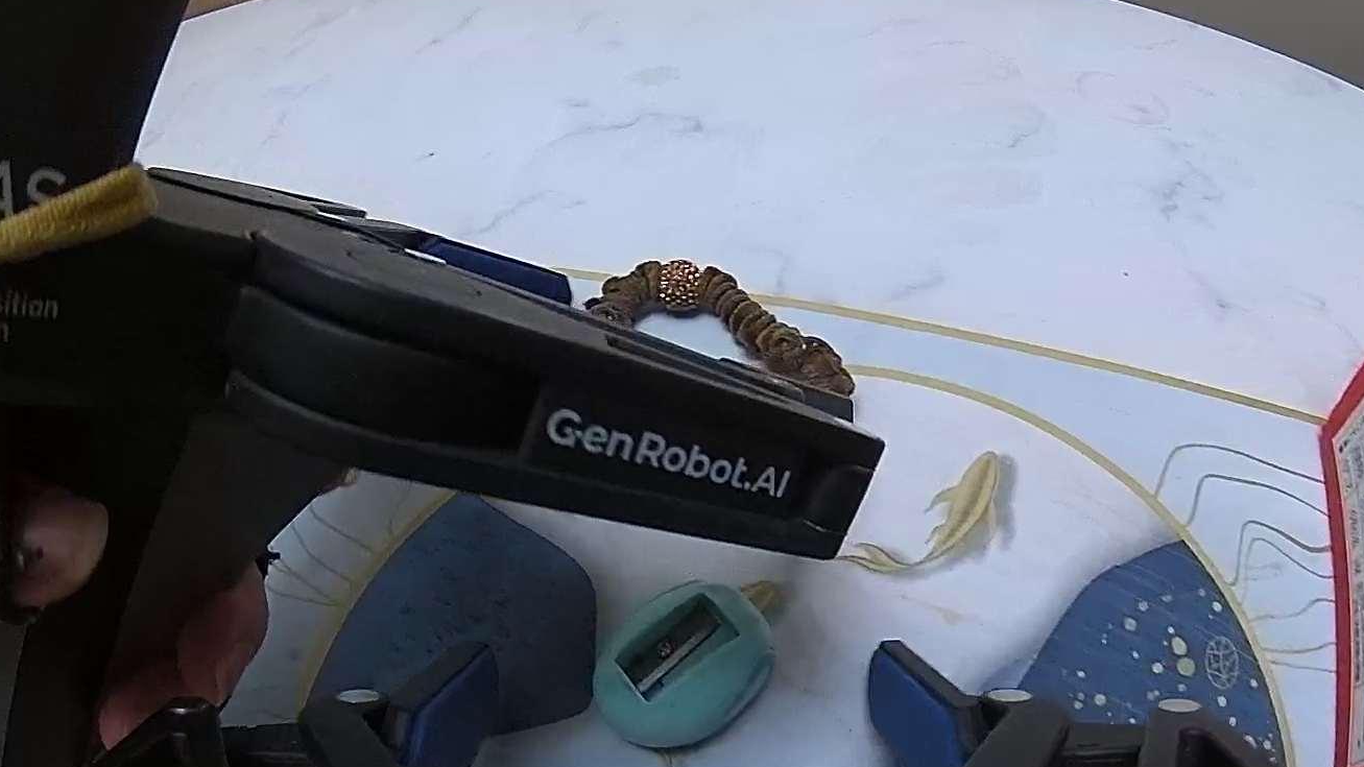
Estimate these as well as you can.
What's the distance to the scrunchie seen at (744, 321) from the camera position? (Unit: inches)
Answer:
~8.5 inches.
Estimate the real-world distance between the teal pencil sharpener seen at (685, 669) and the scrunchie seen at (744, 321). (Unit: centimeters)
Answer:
~10.5 centimeters.
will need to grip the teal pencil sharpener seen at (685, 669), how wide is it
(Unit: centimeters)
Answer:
~4.0 centimeters.
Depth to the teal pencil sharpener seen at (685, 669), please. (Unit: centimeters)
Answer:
~15.3 centimeters.
